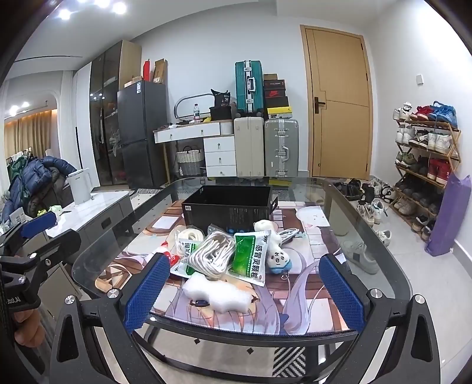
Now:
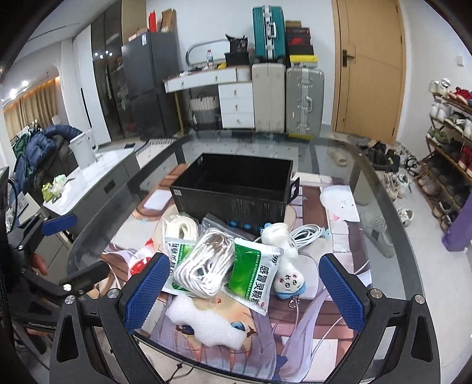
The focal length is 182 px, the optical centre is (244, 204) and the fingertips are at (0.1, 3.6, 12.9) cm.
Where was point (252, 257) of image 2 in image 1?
[249, 240]
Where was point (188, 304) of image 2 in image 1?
[202, 281]
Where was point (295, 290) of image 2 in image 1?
[283, 265]
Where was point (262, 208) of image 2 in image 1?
[253, 213]
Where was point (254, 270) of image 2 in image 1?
[251, 250]
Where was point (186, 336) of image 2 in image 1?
[199, 308]
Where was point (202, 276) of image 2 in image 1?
[212, 259]
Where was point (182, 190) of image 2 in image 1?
[192, 205]
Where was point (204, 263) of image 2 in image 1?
[212, 251]
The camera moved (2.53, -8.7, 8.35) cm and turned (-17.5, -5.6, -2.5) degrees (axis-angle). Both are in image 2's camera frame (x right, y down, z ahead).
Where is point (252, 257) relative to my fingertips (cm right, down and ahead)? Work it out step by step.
Match in image 1: (249, 240)
Lens distortion: small
Without the rotation = (249, 240) rotated by (17.5, 5.6, 2.5) degrees = (266, 184)
Disparity in y = 184 − 257 = -73 px
Pixels from centre = 184 − 204 = -20 px
Depth = (focal length × move down − pixels from centre × move ahead) ÷ disparity = (182 × (-8.7) − (-20) × 8.35) ÷ (-73) = (-1583.4 − (-167)) ÷ (-73) = -1416.4 ÷ (-73) = 19.4 cm
Right of the camera = (x − centre x) × depth ÷ focal length = (252 − 244) × 19.4 ÷ 182 = 0.9 cm
Down from the camera = (y − centre y) × depth ÷ focal length = (257 − 204) × 19.4 ÷ 182 = 5.6 cm
Offset = (right, down, depth) − fingertips = (0.9, 5.6, 19.4) − (0.1, 3.6, 12.9) = (0.8, 2.0, 6.5) cm
Would closing now pinch that exact spot? no
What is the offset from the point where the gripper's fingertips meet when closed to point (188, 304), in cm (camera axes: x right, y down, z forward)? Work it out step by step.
Match in image 1: (202, 281)
Lens distortion: too large to triangulate
Depth by eye ≈ 17.5 cm
Right of the camera ≈ -6.3 cm
Down from the camera ≈ 11.3 cm
Offset = (right, down, depth) − fingertips = (-6.3, 11.3, 17.5) − (0.1, 3.6, 12.9) = (-6.4, 7.7, 4.6) cm
Would closing now pinch that exact spot? no
